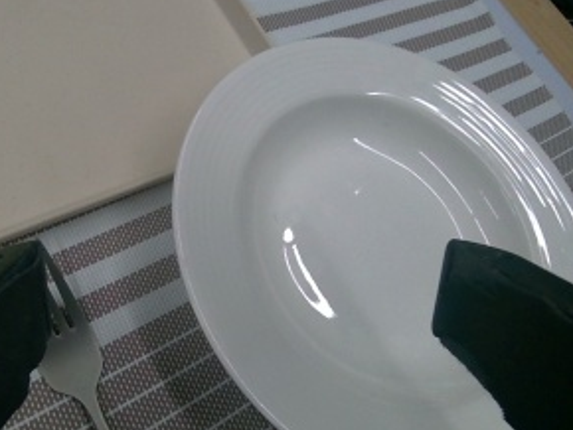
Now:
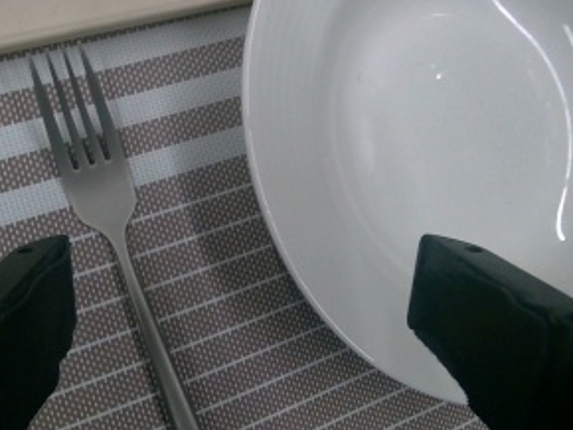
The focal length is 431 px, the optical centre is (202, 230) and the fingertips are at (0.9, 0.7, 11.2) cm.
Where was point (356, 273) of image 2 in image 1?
[312, 387]
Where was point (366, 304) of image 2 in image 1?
[328, 415]
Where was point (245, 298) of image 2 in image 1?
out of view
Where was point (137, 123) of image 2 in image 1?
[94, 290]
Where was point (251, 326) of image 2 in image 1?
out of view
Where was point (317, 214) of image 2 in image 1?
[263, 339]
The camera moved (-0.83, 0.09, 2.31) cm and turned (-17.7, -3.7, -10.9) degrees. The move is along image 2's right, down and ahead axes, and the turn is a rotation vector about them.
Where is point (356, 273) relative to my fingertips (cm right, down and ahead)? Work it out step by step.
In image 1: (312, 387)
Lens distortion: small
With the camera's turn undone = (312, 387) rotated by (17.7, 3.7, 10.9) degrees = (316, 269)
Parallax in x = 316 - 356 = -40 px
Pixels from centre = 316 - 202 = 114 px
Depth = (focal length · move right - pixels from centre · move ahead) / parallax = (431 · (-0.83) - 114 · 2.31) / (-40) = (-357.73 - 263.34) / (-40) = -621.07 / (-40) = 15.5 cm
Right of the camera = (x - centre x) · depth / focal length = (356 - 202) · 15.5 / 431 = 5.5 cm
Down from the camera = (y - centre y) · depth / focal length = (273 - 230) · 15.5 / 431 = 1.5 cm
From the fingertips = (right, down, depth) - fingertips = (5.5, 1.5, 15.5) - (0.9, 0.7, 11.2) = (4.6, 0.8, 4.3) cm
Would the fingertips close on that exact spot? no
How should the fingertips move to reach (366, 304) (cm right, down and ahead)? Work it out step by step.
In image 1: (328, 415)
Lens distortion: small
With the camera's turn undone = (328, 415) rotated by (17.7, 3.7, 10.9) degrees = (324, 295)
Parallax in x = 324 - 366 = -42 px
Pixels from centre = 324 - 202 = 122 px
Depth = (focal length · move right - pixels from centre · move ahead) / parallax = (431 · (-0.83) - 122 · 2.31) / (-42) = (-357.73 - 281.82) / (-42) = -639.55 / (-42) = 15.2 cm
Right of the camera = (x - centre x) · depth / focal length = (366 - 202) · 15.2 / 431 = 5.8 cm
Down from the camera = (y - centre y) · depth / focal length = (304 - 230) · 15.2 / 431 = 2.6 cm
From the fingertips = (right, down, depth) - fingertips = (5.8, 2.6, 15.2) - (0.9, 0.7, 11.2) = (4.9, 1.9, 4.0) cm
Would the fingertips close on that exact spot? no
